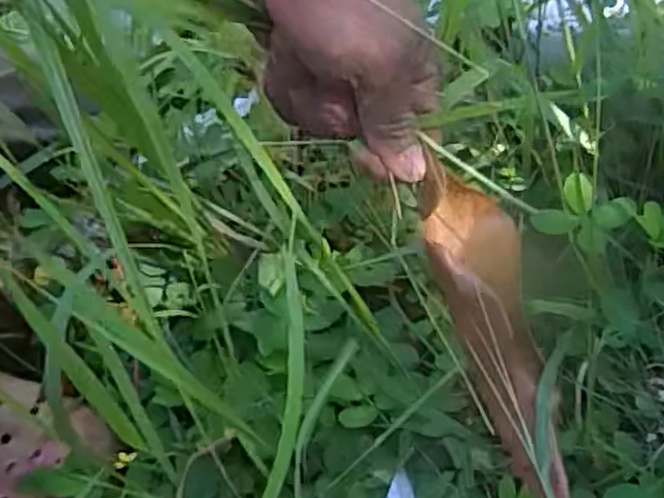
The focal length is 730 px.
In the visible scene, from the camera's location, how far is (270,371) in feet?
1.284

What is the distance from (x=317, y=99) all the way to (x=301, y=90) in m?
0.012

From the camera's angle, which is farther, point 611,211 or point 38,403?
point 38,403

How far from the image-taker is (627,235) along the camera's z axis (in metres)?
0.344

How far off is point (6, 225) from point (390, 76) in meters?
0.368

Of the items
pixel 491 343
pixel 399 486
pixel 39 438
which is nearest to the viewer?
pixel 491 343

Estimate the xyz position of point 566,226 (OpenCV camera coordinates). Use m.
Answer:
(0.114, -0.011, 0.346)

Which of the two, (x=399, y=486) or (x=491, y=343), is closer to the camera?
(x=491, y=343)

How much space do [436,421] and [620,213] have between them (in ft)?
0.450

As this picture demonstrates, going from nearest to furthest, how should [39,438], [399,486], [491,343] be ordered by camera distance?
[491,343] → [399,486] → [39,438]

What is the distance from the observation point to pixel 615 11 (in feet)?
1.312

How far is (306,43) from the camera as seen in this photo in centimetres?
28.7

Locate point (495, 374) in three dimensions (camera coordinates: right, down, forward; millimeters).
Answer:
(61, 47, 267)

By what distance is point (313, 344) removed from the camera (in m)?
0.391

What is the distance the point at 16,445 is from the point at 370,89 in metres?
0.361

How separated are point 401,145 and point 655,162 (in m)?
0.172

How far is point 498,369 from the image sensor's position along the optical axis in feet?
0.876

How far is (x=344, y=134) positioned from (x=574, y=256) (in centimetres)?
12.2

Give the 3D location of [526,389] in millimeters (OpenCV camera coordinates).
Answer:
(72, 52, 263)

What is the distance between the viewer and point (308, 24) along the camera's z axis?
28.1 centimetres

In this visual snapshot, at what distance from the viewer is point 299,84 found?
12.61 inches

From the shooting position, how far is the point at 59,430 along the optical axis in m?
0.506

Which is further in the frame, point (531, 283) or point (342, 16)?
point (531, 283)
